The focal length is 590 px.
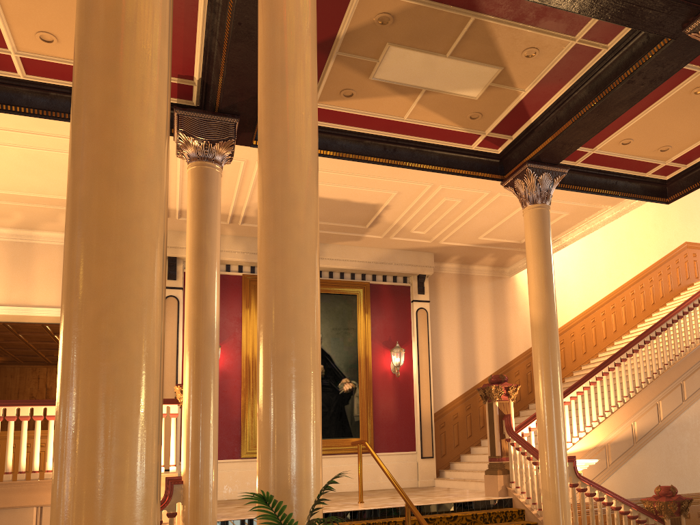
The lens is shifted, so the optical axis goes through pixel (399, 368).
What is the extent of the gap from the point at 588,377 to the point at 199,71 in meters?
6.85

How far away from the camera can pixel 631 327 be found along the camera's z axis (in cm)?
1475

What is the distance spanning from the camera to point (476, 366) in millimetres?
13072

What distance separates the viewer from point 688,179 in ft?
29.2

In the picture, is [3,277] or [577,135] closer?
[577,135]

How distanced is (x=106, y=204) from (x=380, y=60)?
474cm

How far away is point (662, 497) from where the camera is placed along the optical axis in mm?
8029

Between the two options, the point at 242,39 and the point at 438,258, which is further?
the point at 438,258

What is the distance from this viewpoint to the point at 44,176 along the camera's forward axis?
8.42 metres

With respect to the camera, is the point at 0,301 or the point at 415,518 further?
the point at 0,301

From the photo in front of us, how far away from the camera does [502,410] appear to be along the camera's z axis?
8.69m

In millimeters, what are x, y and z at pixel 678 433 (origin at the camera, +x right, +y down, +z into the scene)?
(4727, 1093, 9941)

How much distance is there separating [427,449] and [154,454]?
394 inches

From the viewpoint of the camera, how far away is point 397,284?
40.6ft

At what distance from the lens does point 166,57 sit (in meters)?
2.43

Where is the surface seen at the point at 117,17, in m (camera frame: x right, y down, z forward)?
(-1.08, -1.34, 2.27)

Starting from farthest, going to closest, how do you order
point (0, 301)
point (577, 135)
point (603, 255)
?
point (603, 255) → point (0, 301) → point (577, 135)

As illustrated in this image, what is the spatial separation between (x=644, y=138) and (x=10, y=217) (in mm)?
9808

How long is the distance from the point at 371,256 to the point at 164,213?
31.6 ft

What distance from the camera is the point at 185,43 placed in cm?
571

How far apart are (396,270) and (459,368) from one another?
2.58m

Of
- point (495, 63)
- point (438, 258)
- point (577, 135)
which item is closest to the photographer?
point (495, 63)

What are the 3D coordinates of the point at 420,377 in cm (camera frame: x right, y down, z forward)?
(48, 19, 1217)
